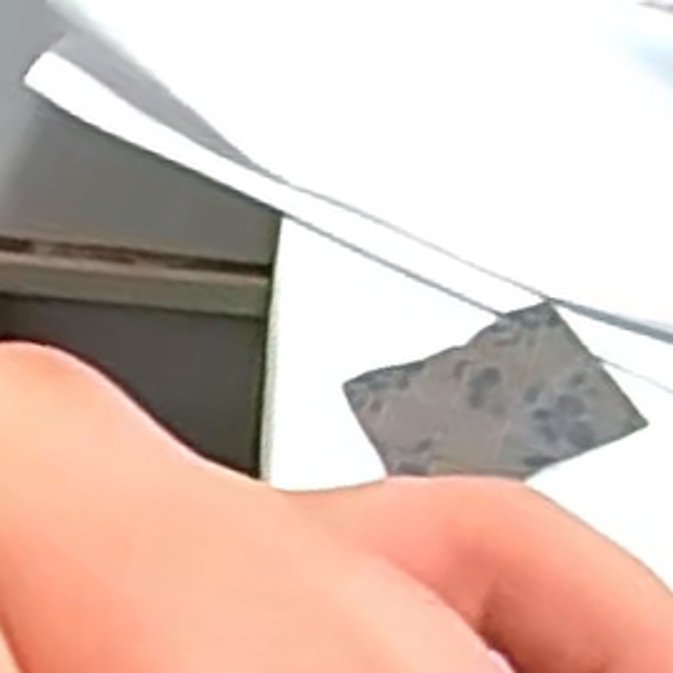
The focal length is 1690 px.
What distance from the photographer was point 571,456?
0.424 metres

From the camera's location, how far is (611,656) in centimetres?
15.2

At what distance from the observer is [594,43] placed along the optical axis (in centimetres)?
56.3

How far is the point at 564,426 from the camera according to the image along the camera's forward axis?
42.4cm
